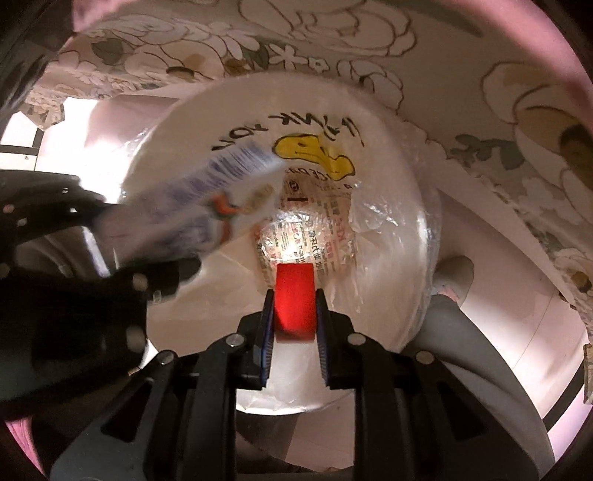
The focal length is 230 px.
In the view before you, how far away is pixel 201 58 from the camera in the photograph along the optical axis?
0.371 feet

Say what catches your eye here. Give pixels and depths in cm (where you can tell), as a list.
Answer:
- wrapper (222, 192)
- small red block (295, 296): 11.0 cm
- bin (407, 184): 10.9 cm

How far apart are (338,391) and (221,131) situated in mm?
237

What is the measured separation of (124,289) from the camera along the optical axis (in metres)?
0.07

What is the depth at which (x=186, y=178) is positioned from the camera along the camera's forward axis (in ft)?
0.34

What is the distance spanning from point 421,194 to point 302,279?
7.7 centimetres

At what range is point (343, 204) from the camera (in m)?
0.37

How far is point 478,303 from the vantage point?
0.33 meters

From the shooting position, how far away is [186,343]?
0.595 ft

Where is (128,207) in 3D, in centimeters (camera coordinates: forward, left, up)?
(8.6, 7.8, 1.7)

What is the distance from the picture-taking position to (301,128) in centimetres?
18.9

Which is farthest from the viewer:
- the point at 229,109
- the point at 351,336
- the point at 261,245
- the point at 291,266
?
the point at 261,245

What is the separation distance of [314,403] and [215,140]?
9.59 inches

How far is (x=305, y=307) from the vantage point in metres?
0.11

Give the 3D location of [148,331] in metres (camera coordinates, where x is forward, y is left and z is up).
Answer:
(0.159, 0.128, -0.078)

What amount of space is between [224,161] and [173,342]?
0.16m

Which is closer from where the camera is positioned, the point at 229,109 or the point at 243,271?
the point at 229,109

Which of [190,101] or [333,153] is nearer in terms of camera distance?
[190,101]
